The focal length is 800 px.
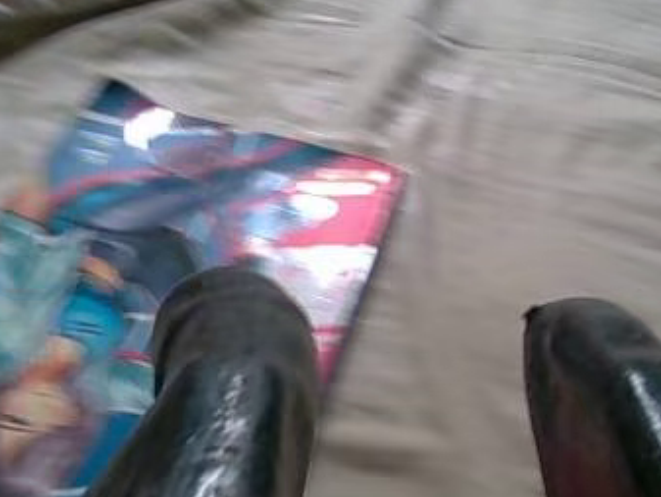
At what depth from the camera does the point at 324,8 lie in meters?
0.468

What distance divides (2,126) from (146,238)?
103mm

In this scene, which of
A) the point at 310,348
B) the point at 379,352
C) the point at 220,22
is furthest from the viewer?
the point at 220,22

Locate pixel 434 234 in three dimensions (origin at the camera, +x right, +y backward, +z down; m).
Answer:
(0.047, -0.358, -0.006)

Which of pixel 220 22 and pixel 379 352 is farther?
pixel 220 22

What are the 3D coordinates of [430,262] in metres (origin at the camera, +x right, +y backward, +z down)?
(0.044, -0.346, 0.006)

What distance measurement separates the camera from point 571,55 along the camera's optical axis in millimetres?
464

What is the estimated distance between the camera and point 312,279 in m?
0.323

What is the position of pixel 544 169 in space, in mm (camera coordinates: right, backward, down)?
(108, -394, -40)

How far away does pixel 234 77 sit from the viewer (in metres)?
0.422

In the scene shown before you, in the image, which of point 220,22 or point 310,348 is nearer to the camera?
point 310,348

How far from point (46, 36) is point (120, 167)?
112mm

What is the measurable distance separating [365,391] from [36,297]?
0.132 metres

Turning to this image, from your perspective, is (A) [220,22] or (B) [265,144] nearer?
(B) [265,144]

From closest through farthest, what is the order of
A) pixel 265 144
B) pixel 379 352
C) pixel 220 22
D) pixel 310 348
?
1. pixel 310 348
2. pixel 379 352
3. pixel 265 144
4. pixel 220 22

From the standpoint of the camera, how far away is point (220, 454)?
0.203 feet

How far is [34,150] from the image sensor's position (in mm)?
371

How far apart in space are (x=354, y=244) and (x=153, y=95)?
0.466 ft

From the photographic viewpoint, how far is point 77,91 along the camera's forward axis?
40.1 cm

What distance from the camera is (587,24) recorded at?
48.7 cm

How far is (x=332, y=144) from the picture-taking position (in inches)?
15.46

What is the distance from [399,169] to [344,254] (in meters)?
0.066

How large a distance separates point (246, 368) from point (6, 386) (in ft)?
0.787
